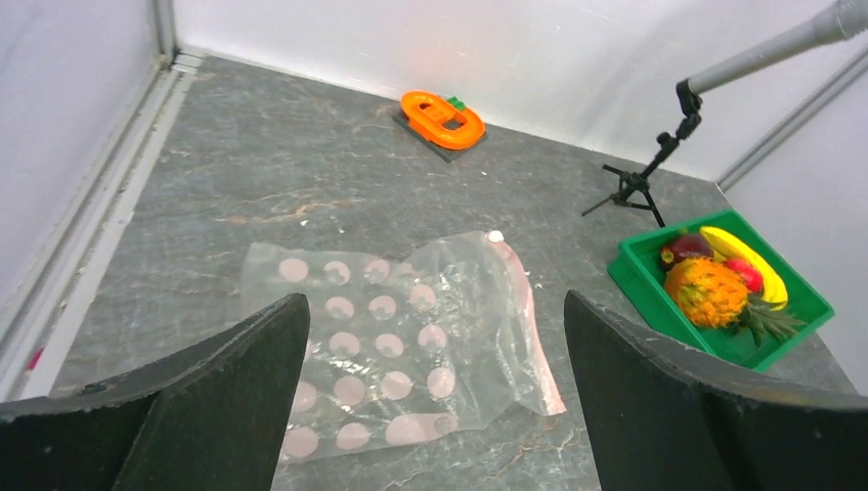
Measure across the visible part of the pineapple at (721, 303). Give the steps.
Physical span ≈ 16.6 cm
Endpoints: (674, 267), (762, 334)
Span in the image = √((762 - 674)² + (334 - 267)²) = 111 px
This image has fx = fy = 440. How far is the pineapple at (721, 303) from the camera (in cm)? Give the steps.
Distance = focal length · physical span / span in the image = 440 · 16.6 / 111 = 65.8 cm
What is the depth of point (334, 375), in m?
0.37
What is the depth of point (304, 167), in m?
0.62
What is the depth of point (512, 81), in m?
0.82
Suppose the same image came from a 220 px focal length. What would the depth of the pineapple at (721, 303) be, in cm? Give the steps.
Distance = focal length · physical span / span in the image = 220 · 16.6 / 111 = 32.9 cm
